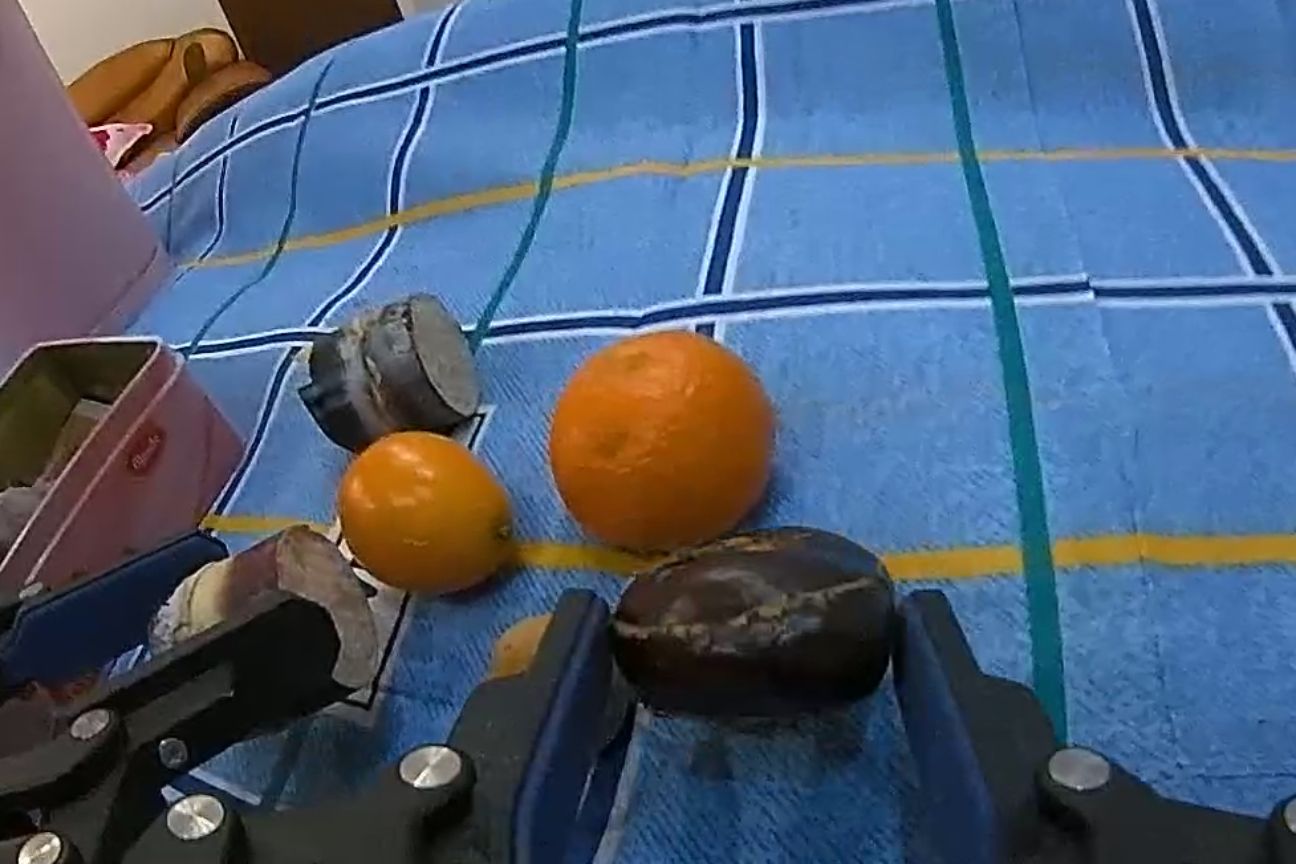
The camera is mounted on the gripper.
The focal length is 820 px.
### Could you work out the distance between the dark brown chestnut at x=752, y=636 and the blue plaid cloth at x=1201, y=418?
0.114 m

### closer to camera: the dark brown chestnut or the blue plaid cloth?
The dark brown chestnut

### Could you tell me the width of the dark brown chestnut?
0.027 m

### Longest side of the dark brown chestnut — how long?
0.041 m

